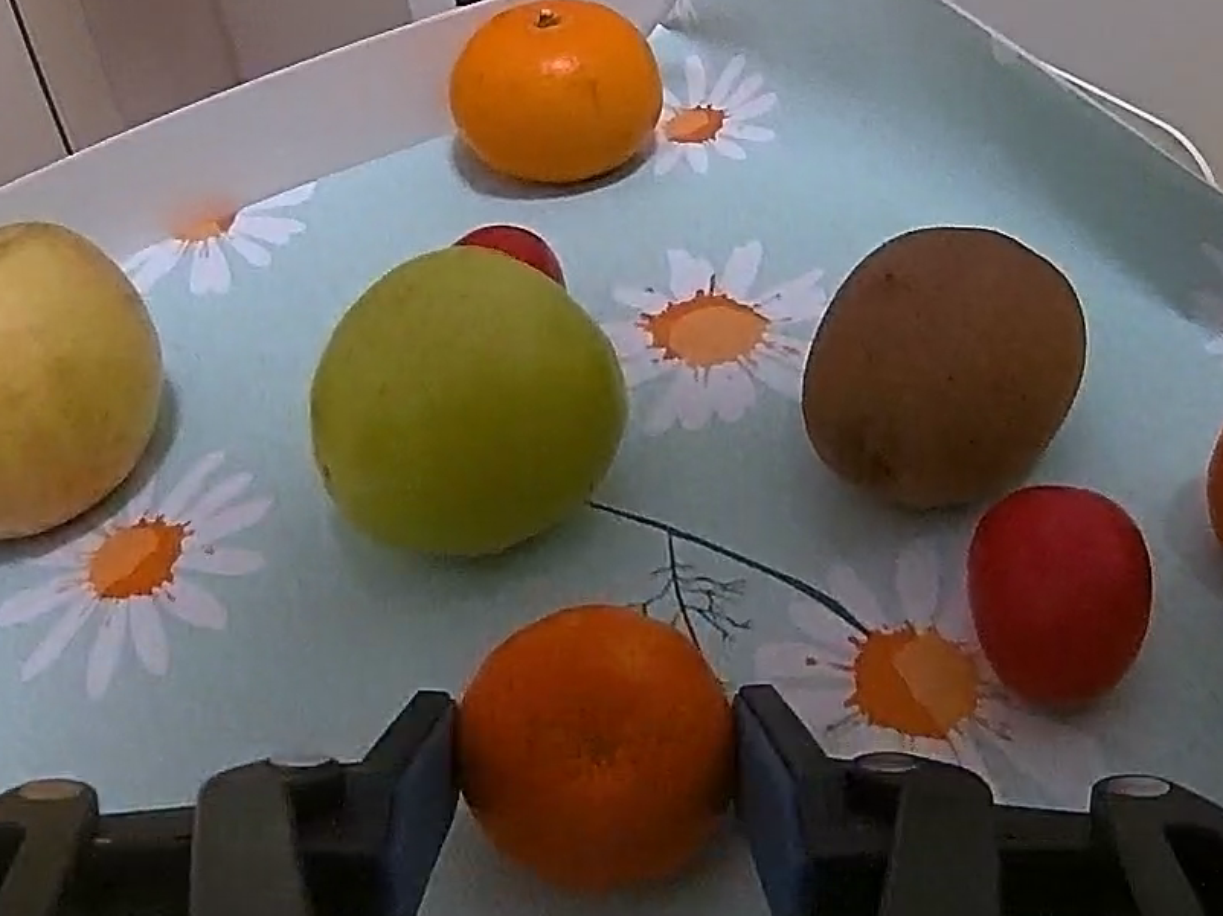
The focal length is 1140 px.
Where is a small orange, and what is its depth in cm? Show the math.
Position in the image: (595, 747)
Edges: (575, 607), (619, 891)
Apparent size = √((619 - 575)² + (891 - 607)²) = 287 px
True size ≈ 3.6 cm
Depth = focal length × true size / apparent size = 1140 × 3.6 / 287 = 14.3 cm
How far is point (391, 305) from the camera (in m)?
0.191
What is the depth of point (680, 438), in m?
0.231
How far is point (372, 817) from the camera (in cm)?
10.7
